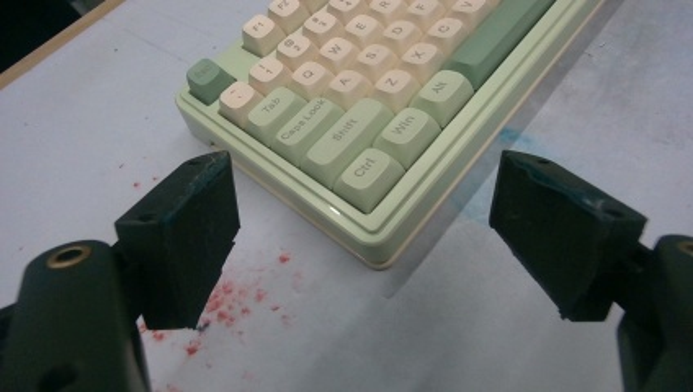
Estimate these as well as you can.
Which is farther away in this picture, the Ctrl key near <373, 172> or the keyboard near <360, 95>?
the keyboard
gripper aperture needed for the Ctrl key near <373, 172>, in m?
0.022 metres
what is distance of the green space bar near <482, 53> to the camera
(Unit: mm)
146 millimetres
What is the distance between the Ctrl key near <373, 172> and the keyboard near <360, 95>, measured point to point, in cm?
4.3 centimetres
